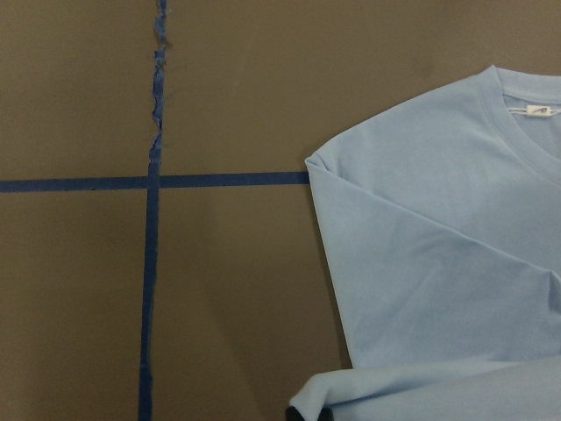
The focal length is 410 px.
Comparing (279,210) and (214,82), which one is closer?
(279,210)

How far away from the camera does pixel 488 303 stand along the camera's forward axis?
11.82 inches

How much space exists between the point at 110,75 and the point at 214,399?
0.891 ft

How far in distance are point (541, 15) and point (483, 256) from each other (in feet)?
0.704

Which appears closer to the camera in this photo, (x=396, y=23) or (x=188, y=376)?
(x=188, y=376)

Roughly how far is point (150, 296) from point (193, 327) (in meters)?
0.040

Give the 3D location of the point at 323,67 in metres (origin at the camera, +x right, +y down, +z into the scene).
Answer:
(0.036, -0.121, 0.339)

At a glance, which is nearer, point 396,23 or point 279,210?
point 279,210

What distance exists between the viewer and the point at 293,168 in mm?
324

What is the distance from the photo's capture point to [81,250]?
1.036 ft

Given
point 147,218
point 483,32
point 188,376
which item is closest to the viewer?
point 188,376

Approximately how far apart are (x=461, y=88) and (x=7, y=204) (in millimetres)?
376

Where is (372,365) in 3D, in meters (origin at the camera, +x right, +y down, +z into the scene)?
(0.066, 0.110, 0.295)

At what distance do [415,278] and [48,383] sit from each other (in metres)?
0.282

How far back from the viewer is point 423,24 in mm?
344

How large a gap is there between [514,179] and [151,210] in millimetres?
284

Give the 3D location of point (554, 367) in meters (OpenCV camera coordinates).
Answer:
(0.177, 0.100, 0.261)

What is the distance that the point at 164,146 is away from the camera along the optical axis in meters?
0.330

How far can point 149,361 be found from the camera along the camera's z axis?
0.299 m

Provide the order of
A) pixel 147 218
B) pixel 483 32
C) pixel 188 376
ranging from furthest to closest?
1. pixel 483 32
2. pixel 147 218
3. pixel 188 376

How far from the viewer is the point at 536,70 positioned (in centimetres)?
33.4

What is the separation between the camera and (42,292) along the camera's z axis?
0.310m

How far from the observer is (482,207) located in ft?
1.021
